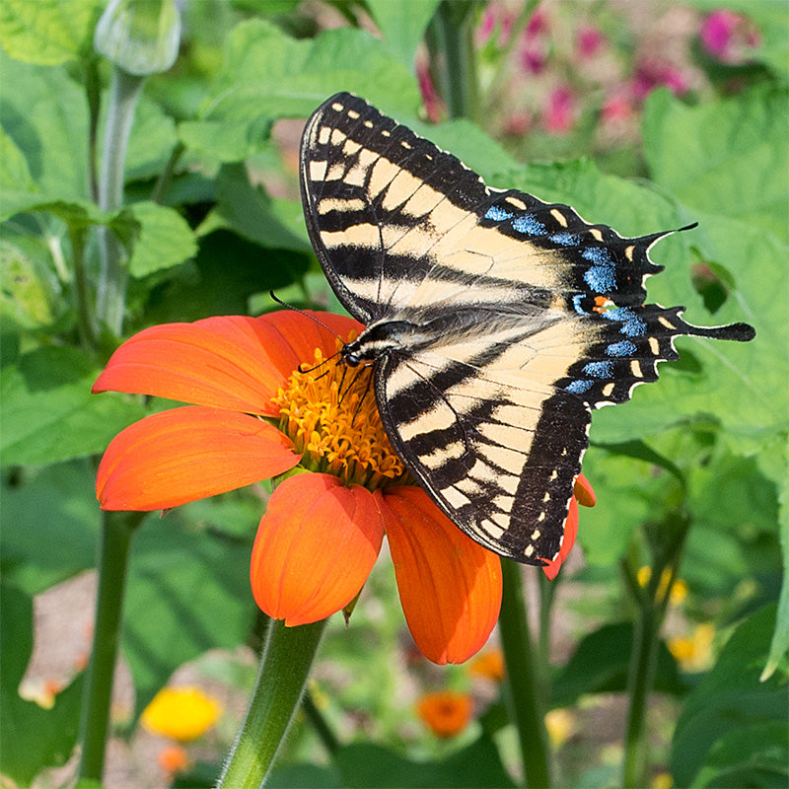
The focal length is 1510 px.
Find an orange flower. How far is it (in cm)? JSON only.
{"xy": [318, 462], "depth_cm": 23.3}
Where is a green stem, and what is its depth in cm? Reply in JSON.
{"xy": [105, 638], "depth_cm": 28.0}
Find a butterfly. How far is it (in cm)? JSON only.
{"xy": [481, 322], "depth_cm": 25.1}
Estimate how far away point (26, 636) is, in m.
0.29
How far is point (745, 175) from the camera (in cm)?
32.2
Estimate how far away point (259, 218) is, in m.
0.28
